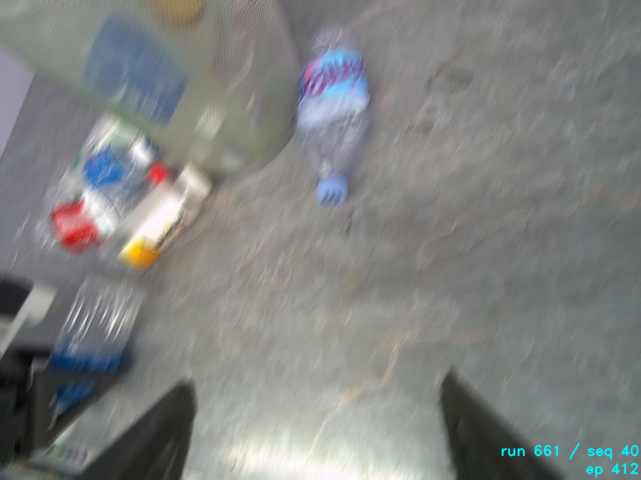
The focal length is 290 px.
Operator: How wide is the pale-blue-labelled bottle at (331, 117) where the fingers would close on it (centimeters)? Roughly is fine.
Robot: 8 centimetres
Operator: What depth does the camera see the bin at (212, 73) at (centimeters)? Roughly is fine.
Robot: 26 centimetres
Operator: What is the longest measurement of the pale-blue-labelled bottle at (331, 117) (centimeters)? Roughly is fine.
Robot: 19 centimetres
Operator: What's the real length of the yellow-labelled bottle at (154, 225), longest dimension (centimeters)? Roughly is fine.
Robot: 15 centimetres
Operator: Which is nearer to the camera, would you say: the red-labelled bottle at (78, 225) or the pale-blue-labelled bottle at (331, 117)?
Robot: the pale-blue-labelled bottle
